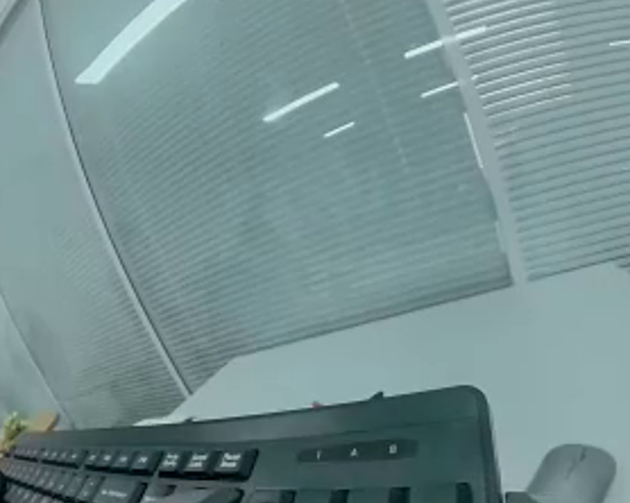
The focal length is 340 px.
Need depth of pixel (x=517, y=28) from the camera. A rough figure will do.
57 centimetres

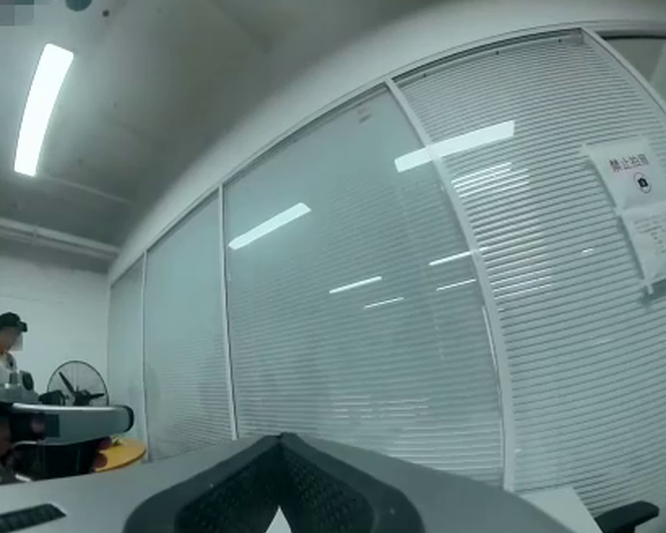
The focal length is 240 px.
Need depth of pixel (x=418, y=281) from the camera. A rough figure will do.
79 centimetres

